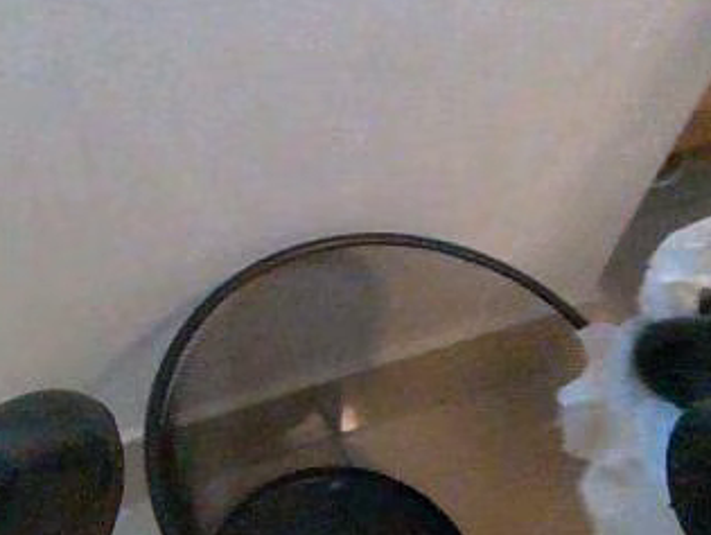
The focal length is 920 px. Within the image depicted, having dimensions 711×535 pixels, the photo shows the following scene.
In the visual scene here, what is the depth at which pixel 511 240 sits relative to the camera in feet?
2.211

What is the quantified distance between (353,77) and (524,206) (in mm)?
212

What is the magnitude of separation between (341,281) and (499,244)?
0.141 meters

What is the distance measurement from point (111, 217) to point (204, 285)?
3.70 inches

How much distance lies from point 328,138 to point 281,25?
0.086 m

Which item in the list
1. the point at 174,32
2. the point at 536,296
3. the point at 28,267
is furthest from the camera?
the point at 536,296

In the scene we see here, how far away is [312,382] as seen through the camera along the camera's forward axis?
68.3cm

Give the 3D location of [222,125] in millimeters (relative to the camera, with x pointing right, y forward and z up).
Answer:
(-66, 460, 70)

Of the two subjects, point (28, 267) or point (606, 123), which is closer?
point (28, 267)

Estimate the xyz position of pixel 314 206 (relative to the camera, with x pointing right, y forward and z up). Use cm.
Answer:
(-2.4, 54.1, 3.5)

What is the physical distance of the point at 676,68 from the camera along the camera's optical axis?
0.580 m

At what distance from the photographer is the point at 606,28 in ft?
1.717

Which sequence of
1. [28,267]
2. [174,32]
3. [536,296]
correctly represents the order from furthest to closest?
[536,296], [28,267], [174,32]

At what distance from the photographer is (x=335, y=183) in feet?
1.742

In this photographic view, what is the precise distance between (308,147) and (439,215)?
13.6 cm

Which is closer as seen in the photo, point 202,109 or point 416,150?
point 202,109

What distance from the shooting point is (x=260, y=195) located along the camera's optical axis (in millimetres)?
512

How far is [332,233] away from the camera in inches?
22.42

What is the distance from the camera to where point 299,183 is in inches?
20.42

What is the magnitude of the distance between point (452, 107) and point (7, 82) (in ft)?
0.785

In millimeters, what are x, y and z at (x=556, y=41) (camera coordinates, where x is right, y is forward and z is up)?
(110, 515, 123)

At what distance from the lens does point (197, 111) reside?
44.7 centimetres
